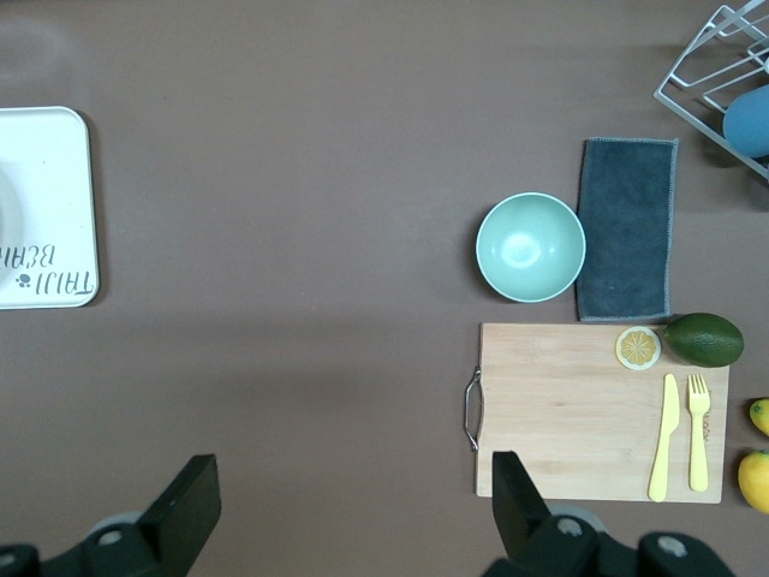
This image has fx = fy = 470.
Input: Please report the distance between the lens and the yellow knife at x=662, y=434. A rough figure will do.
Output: Along the camera's viewing axis, the yellow knife at x=662, y=434 is 61 cm out.
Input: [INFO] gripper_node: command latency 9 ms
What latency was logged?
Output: 9 ms
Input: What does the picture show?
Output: A view from above of a wooden board with yellow cutlery, a lemon half and a green fruit, near a bowl, a dark cloth, a white tray and a wire rack, with black gripper parts at the bottom.
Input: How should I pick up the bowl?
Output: Grip it gently by the rim and keep it level so that it doesn't slip.
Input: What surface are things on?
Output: Everything is laid out on a plain, smooth, grey-brown surface.
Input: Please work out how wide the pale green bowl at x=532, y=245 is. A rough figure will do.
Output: The pale green bowl at x=532, y=245 is approximately 13 cm in width.
